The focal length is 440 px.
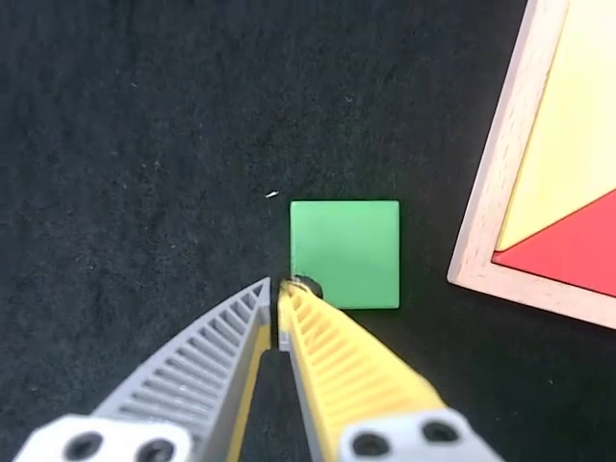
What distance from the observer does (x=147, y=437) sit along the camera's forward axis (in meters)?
0.07

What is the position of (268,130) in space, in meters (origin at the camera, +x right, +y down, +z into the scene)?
(-0.010, -0.033, 0.151)

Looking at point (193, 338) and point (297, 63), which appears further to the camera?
point (297, 63)

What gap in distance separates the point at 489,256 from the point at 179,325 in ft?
0.35

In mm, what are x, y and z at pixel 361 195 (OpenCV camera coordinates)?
(22, -10, 151)

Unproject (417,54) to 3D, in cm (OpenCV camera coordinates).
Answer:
(4.1, -5.9, 15.1)

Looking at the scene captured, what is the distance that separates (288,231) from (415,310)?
0.05 metres

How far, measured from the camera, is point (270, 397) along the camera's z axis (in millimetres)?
151

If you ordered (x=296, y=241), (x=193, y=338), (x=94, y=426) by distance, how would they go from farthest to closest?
1. (x=296, y=241)
2. (x=193, y=338)
3. (x=94, y=426)

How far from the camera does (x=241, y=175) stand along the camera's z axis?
0.15 metres

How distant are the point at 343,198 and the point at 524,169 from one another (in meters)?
0.06

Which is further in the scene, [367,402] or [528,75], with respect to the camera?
[528,75]

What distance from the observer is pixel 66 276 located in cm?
15.1

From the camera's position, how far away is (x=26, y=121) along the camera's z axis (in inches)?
5.96

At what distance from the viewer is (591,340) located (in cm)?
15.1

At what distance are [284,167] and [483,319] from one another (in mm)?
86

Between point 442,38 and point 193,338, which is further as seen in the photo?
point 442,38

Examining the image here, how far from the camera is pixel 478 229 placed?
14.6 centimetres

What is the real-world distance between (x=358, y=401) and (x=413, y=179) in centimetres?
8.7

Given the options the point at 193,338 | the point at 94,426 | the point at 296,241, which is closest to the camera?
the point at 94,426

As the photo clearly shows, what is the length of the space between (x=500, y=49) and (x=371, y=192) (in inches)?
2.57

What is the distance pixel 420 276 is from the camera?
15.1 centimetres

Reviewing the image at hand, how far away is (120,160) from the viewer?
0.15m
